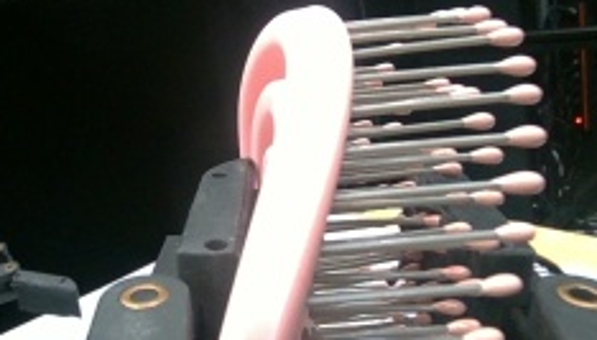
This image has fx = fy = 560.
Please tell me the depth of the surface at <57, 67> as seen from the camera.

114.3 cm

Please tell me the depth of the surface at <126, 1> as seen from the camera.

121.4 cm

Please tell me the depth of the surface at <256, 11> as seen from the camera.

143.4 cm

Please tell me the depth of the surface at <65, 77> as seen from the camera.

115.6 cm

Please tell me the depth of the surface at <57, 62> as seen from the camera.

114.1 cm

Please tell me the depth of the surface at <197, 70> as seen from the camera.

135.5 cm

How far is the surface at <57, 67> located from the surface at <126, 1>?

21.4 cm

